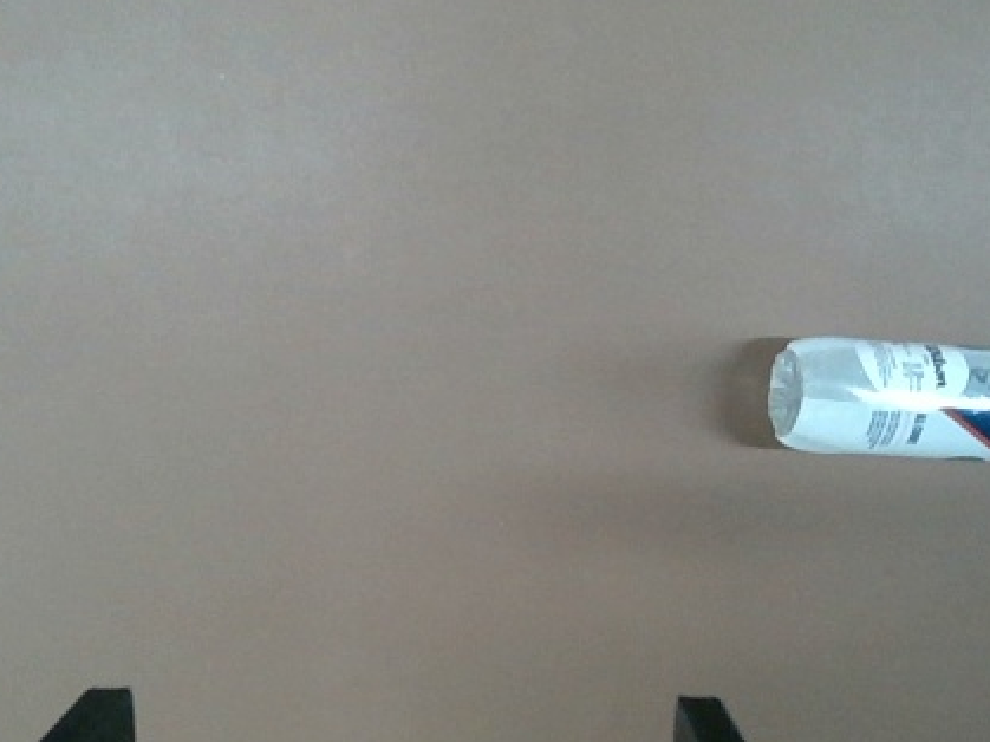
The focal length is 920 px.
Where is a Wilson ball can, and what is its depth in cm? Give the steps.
Location: (847, 395)
Endpoints: (953, 460), (960, 347)
Apparent span = sqrt((960 - 953)^2 + (460 - 347)^2) = 113 px
Real span: about 7.1 cm
Depth = focal length * real span / apparent span = 920 * 7.1 / 113 = 57.8 cm
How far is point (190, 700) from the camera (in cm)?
66.0
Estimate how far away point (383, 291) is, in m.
0.61
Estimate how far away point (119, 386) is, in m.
0.62
